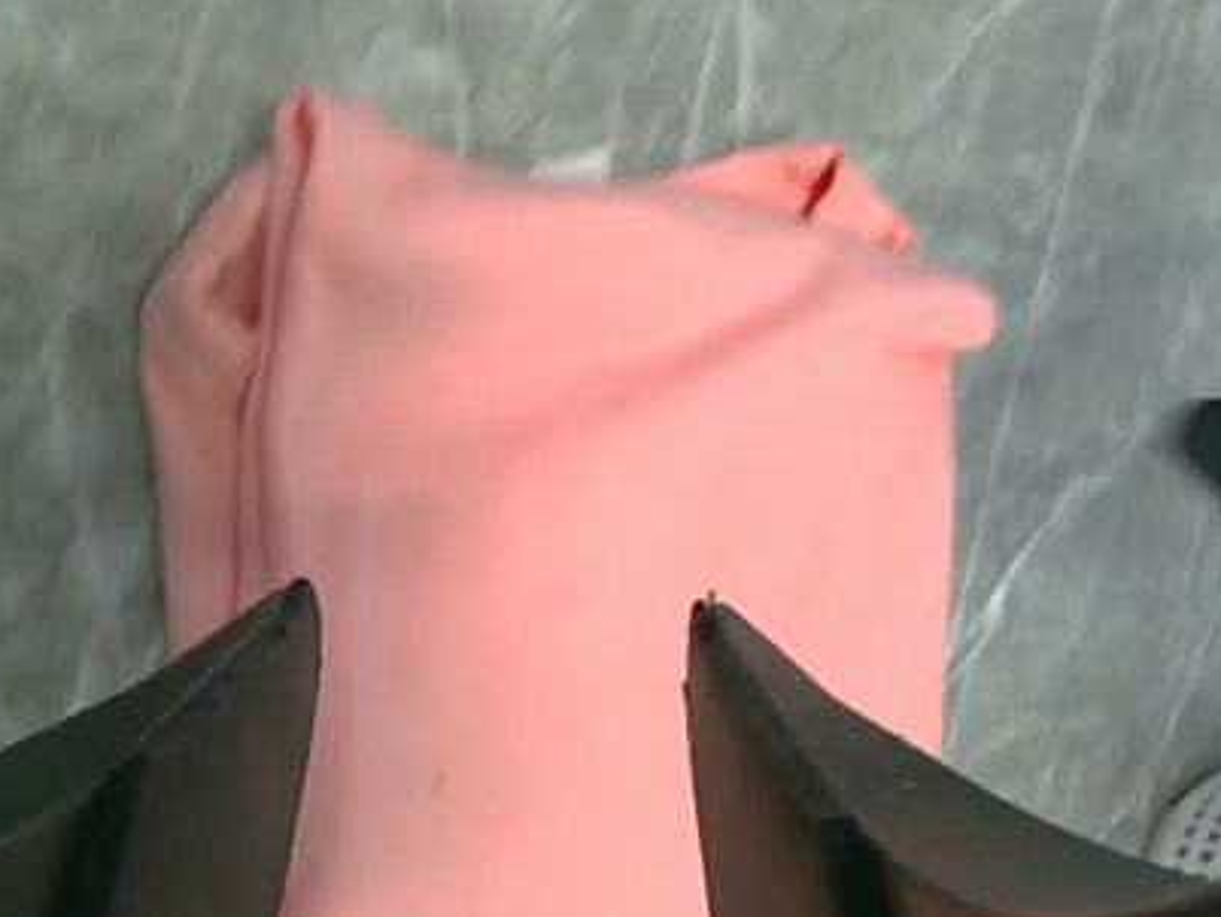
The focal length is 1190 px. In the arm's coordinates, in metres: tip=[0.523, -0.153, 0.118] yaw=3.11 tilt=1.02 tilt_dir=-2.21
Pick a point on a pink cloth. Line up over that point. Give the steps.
Pink cloth: at (530, 414)
Where the gripper would land: (165, 534)
Offset right in the image ≈ 0.071 m
Offset up in the image ≈ 0.021 m
Image right, in the arm's axes = (cos(yaw), sin(yaw)) = (cos(3.11), sin(3.11)) = (-1.000, 0.032)
Image up, in the arm's axes = (-sin(yaw), cos(yaw)) = (-0.032, -1.000)
Move = offset right × image right + offset up × image up = 0.071 × (-1.000, 0.032) + 0.021 × (-0.032, -1.000) = (-0.072, -0.019) m
Goal = tip + move = (0.523, -0.153) + (-0.072, -0.019) = (0.451, -0.172) m
Distance to move = √((-0.072)² + (-0.019)²) = 0.074 m
Lined up before moving (within 0.02 m)? 0.074 ≥ 0.02, so no
